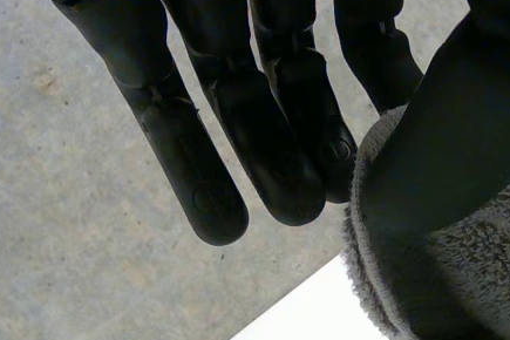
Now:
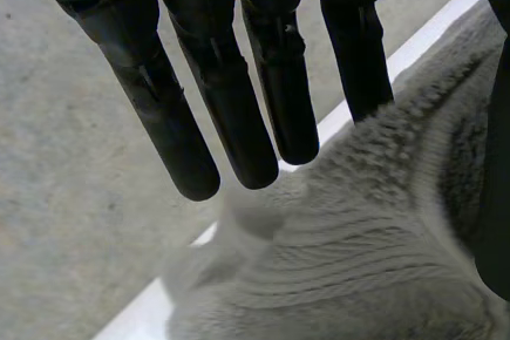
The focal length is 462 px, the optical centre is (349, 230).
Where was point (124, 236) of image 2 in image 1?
[230, 283]
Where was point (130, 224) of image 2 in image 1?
[236, 273]
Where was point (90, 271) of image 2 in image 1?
[198, 310]
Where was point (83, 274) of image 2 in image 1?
[192, 313]
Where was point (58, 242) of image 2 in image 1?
[176, 282]
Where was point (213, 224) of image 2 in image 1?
[309, 278]
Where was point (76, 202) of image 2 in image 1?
[196, 250]
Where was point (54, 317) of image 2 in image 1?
out of view
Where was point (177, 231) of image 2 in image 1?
[273, 283]
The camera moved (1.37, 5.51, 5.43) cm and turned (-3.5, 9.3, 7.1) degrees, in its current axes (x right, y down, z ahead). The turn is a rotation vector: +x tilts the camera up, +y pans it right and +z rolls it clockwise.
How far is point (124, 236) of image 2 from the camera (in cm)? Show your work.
Match in image 1: (230, 283)
Lens distortion: small
Without the rotation = (230, 283) rotated by (3.5, -9.3, -7.1) degrees = (153, 277)
Disparity in y = 277 - 236 = 41 px
Pixels from centre = 277 - 230 = 47 px
Depth = (focal length * move down - pixels from centre * move ahead) / disparity = (462 * 5.51 - 47 * 5.43) / 41 = (2545.62 - 255.21) / 41 = 2290.41 / 41 = 55.9 cm
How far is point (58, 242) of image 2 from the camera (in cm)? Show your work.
Match in image 1: (176, 282)
Lens distortion: small
Without the rotation = (176, 282) rotated by (3.5, -9.3, -7.1) degrees = (93, 284)
Disparity in y = 284 - 242 = 42 px
Pixels from centre = 284 - 230 = 54 px
Depth = (focal length * move down - pixels from centre * move ahead) / disparity = (462 * 5.51 - 54 * 5.43) / 42 = (2545.62 - 293.22) / 42 = 2252.4 / 42 = 53.6 cm
